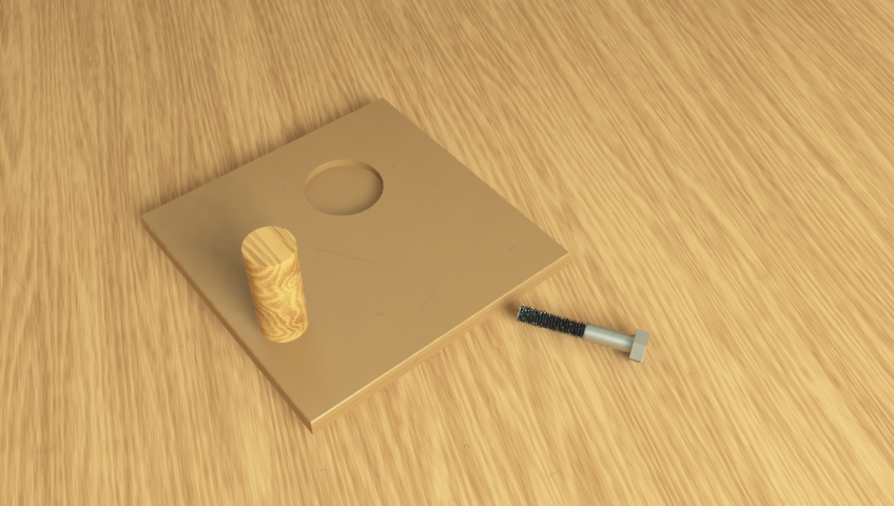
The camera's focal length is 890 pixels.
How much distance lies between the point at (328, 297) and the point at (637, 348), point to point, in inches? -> about 5.1 in
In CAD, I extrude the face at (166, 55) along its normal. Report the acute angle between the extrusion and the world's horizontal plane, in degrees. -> about 90°
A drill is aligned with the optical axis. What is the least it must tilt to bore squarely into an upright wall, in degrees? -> about 49°
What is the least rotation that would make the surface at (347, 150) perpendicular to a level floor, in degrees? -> about 90°
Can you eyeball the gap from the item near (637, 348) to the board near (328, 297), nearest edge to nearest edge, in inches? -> about 0.3 in
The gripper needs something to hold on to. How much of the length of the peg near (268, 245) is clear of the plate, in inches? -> about 1.9 in
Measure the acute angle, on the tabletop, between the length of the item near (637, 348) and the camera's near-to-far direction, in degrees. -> about 73°
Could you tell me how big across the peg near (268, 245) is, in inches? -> about 0.8 in
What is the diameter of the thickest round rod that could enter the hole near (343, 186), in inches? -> about 1.5 in
